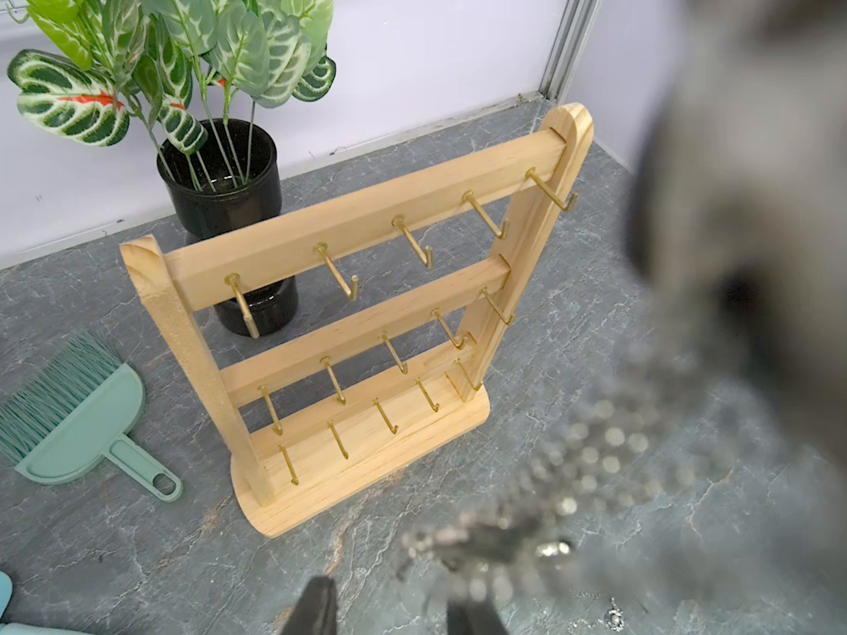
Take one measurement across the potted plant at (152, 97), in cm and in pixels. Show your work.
Real size: about 20.7 cm
Edge pixels: (18, 97), (321, 97)
Size in the image = 321 - 18 = 303 px
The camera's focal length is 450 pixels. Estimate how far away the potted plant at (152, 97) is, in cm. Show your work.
Distance = focal length * real size / size in the image = 450 * 20.7 / 303 = 30.7 cm
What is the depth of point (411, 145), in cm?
67.1
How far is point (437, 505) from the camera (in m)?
0.40
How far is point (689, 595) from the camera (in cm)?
37.8
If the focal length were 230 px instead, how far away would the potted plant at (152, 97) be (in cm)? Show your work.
Distance = focal length * real size / size in the image = 230 * 20.7 / 303 = 15.7 cm
